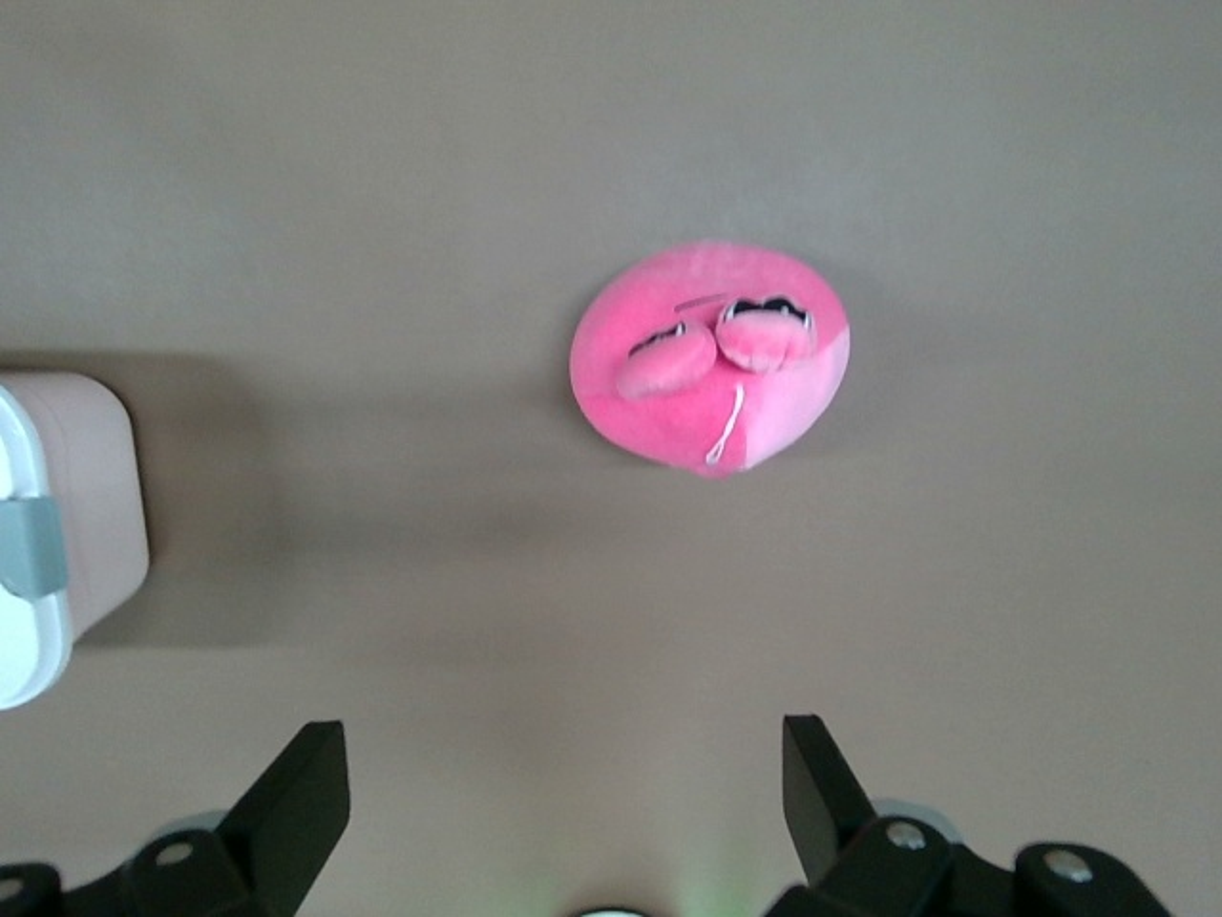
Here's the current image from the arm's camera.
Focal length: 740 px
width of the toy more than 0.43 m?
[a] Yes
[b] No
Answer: b
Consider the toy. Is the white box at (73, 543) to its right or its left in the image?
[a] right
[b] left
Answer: b
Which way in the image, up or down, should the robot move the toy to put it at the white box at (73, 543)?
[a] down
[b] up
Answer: a
